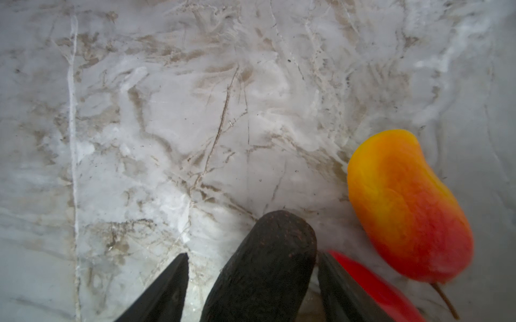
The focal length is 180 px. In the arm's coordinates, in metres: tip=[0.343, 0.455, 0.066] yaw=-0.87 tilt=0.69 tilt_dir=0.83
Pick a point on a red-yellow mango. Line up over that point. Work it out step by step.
Red-yellow mango: pixel (404, 206)
Where the gripper would land: (252, 261)
Error right in the picture ≈ 0.079 m
Error up in the picture ≈ 0.027 m
Picture right, in the arm's axes = (cos(yaw), sin(yaw)) = (cos(-0.87), sin(-0.87)) = (0.645, -0.764)
Picture up, in the arm's axes = (-sin(yaw), cos(yaw)) = (0.764, 0.645)
Move = error right × picture right + error up × picture up = 0.079 × (0.645, -0.764) + 0.027 × (0.764, 0.645) = (0.072, -0.043) m
New position = tip + move = (0.343, 0.455) + (0.072, -0.043) = (0.415, 0.412) m
Length of the move = √(0.072² + (-0.043)²) = 0.084 m
Lined up before the move (within 0.02 m)? 0.084 ≥ 0.02, so no
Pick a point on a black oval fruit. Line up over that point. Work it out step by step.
Black oval fruit: pixel (268, 265)
Where the gripper would land: (252, 261)
Error right in the picture ≈ 0.008 m
Error up in the picture ≈ -0.001 m
Picture right, in the arm's axes = (cos(yaw), sin(yaw)) = (cos(-0.87), sin(-0.87)) = (0.645, -0.764)
Picture up, in the arm's axes = (-sin(yaw), cos(yaw)) = (0.764, 0.645)
Move = error right × picture right + error up × picture up = 0.008 × (0.645, -0.764) + (-0.001) × (0.764, 0.645) = (0.004, -0.007) m
New position = tip + move = (0.343, 0.455) + (0.004, -0.007) = (0.347, 0.448) m
Length of the move = √(0.004² + (-0.007)²) = 0.008 m
Lined up before the move (within 0.02 m)? 0.008 < 0.02, so yes
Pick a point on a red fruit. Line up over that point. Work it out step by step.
Red fruit: pixel (371, 278)
Where the gripper would land: (252, 261)
Error right in the picture ≈ 0.066 m
Error up in the picture ≈ -0.011 m
Picture right, in the arm's axes = (cos(yaw), sin(yaw)) = (cos(-0.87), sin(-0.87)) = (0.645, -0.764)
Picture up, in the arm's axes = (-sin(yaw), cos(yaw)) = (0.764, 0.645)
Move = error right × picture right + error up × picture up = 0.066 × (0.645, -0.764) + (-0.011) × (0.764, 0.645) = (0.034, -0.058) m
New position = tip + move = (0.343, 0.455) + (0.034, -0.058) = (0.377, 0.397) m
Length of the move = √(0.034² + (-0.058)²) = 0.067 m
Lined up before the move (within 0.02 m)? 0.067 ≥ 0.02, so no
